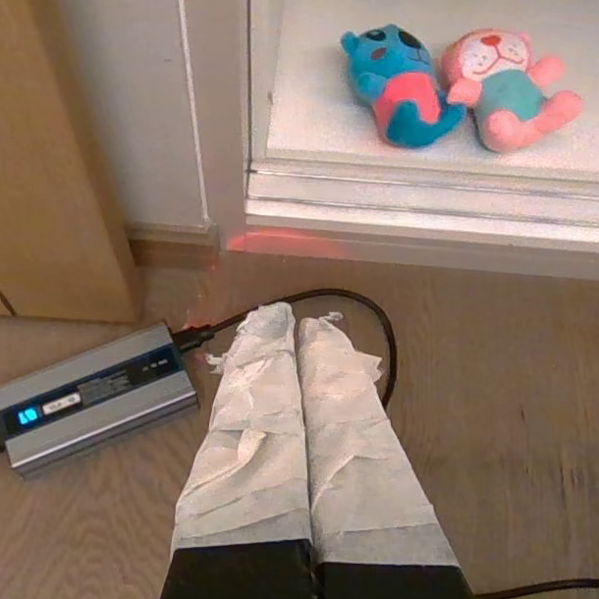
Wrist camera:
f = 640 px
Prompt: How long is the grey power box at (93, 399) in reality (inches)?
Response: 8.6 inches.

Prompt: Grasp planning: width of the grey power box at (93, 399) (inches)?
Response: 4.2 inches.

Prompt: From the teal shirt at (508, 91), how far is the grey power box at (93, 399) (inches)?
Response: 24.3 inches.

